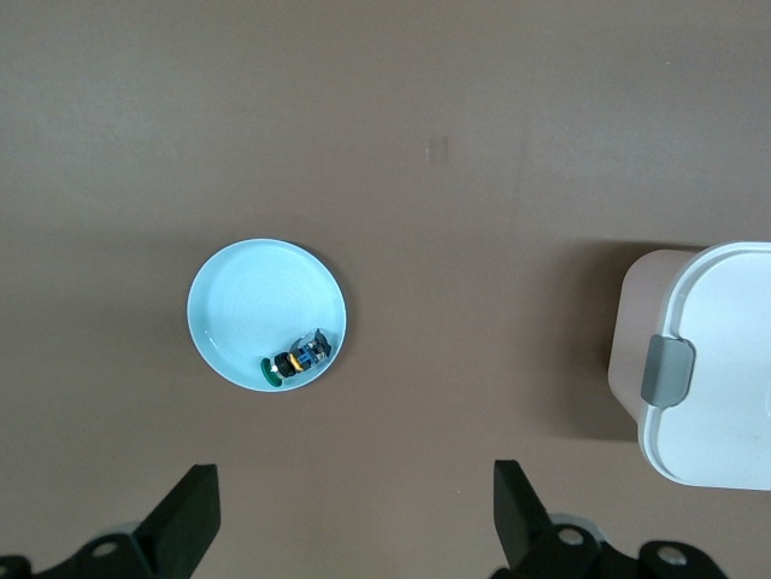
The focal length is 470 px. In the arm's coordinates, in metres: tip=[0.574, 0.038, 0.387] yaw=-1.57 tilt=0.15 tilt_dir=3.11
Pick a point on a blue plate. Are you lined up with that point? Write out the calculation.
Blue plate: pixel (260, 292)
Where the gripper would land: (381, 268)
Offset right in the image ≈ -0.143 m
Offset up in the image ≈ -0.025 m
Image right, in the arm's axes = (cos(yaw), sin(yaw)) = (cos(-1.57), sin(-1.57)) = (0.001, -1.000)
Image up, in the arm's axes = (-sin(yaw), cos(yaw)) = (1.000, 0.001)
Move = offset right * image right + offset up * image up = -0.143 * (0.001, -1.000) + (-0.025) * (1.000, 0.001) = (-0.025, 0.143) m
Goal = tip + move = (0.574, 0.038) + (-0.025, 0.143) = (0.549, 0.181) m
Length of the move = sqrt((-0.025)^2 + 0.143^2) = 0.145 m
Lined up (within 0.02 m)? 0.145 >= 0.02, so no
